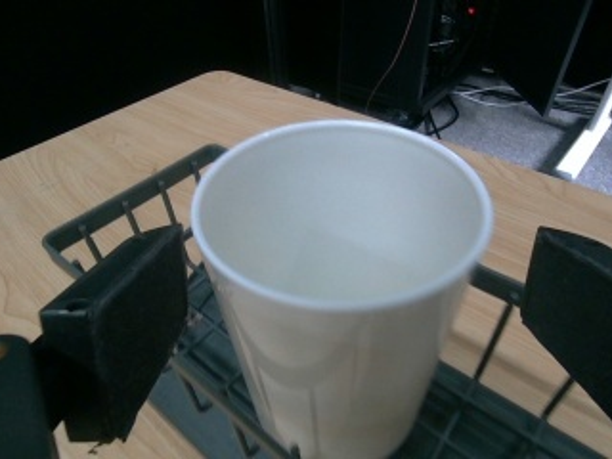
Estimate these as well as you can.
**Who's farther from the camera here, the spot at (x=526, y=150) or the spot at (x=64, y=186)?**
The spot at (x=526, y=150), I'd say.

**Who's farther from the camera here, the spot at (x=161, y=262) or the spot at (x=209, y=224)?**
The spot at (x=209, y=224), I'd say.

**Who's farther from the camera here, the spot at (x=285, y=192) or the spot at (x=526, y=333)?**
The spot at (x=526, y=333), I'd say.

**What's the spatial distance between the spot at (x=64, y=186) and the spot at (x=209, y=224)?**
About 0.331 meters.

